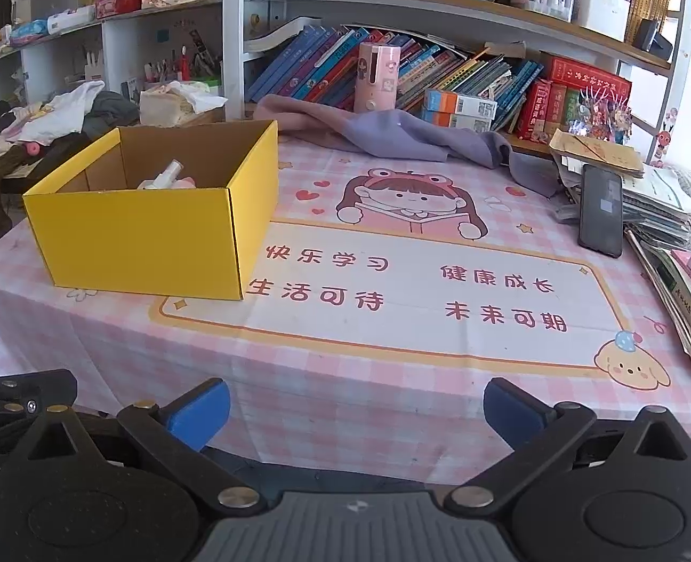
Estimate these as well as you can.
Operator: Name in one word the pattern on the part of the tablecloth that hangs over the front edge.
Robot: Checkered
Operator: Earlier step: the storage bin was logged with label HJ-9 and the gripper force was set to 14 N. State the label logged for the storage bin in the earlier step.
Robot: HJ-9
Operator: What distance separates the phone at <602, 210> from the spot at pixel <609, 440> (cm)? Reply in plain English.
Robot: The spot at pixel <609, 440> lies at a distance from the phone at <602, 210> of about 58.3 cm.
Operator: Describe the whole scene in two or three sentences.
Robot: A table with a cartoon-printed cloth holds an open box, a phone, a crumpled piece of fabric and a stack of papers. Rows of books stand behind it, with cluttered shelves around them. The dark gripper's two jaws reach in from the bottom of the view.
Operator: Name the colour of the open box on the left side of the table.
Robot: Yellow outside, brown inside
